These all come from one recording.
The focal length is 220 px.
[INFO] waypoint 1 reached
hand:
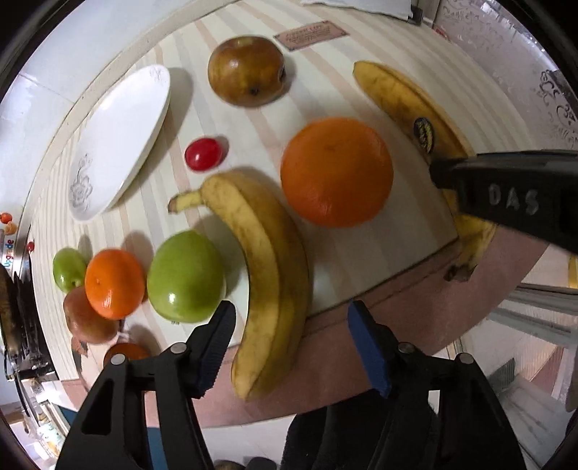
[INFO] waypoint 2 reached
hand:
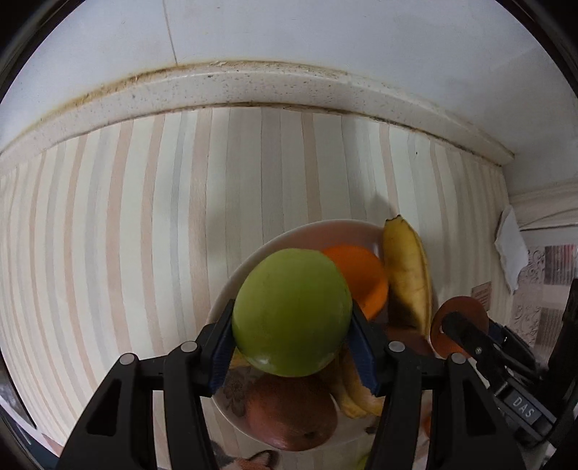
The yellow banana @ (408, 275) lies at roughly 0.133 m from the camera.
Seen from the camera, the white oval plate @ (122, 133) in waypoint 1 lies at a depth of 0.203 m.
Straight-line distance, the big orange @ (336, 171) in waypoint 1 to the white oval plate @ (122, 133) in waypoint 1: 0.283 m.
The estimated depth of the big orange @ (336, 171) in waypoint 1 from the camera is 0.120 m.
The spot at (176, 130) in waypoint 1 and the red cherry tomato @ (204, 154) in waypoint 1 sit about 0.071 m from each other.
